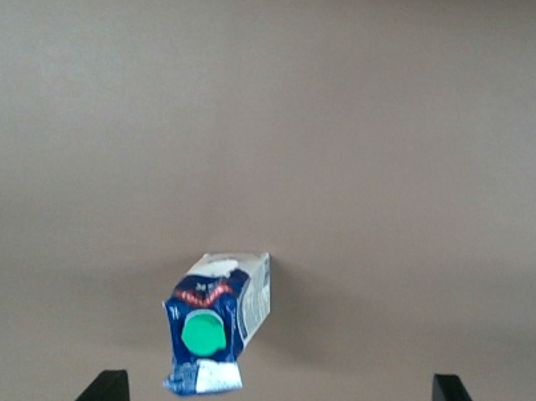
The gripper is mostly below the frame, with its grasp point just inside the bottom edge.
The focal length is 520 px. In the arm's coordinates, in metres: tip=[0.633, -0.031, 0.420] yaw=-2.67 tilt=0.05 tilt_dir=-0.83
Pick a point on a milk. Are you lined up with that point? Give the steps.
Milk: pixel (217, 325)
Spot straight below the gripper: (312, 228)
Error right in the picture ~ -0.070 m
Error up in the picture ~ -0.052 m
Picture right, in the arm's axes = (cos(yaw), sin(yaw)) = (cos(-2.67), sin(-2.67)) = (-0.891, -0.454)
Picture up, in the arm's axes = (-sin(yaw), cos(yaw)) = (0.454, -0.891)
Move = error right * picture right + error up * picture up = -0.070 * (-0.891, -0.454) + (-0.052) * (0.454, -0.891) = (0.039, 0.078) m
Goal = tip + move = (0.633, -0.031) + (0.039, 0.078) = (0.672, 0.047) m
Distance to move = sqrt(0.039**2 + 0.078**2) = 0.087 m
Lined up (within 0.02 m)? 0.087 >= 0.02, so no
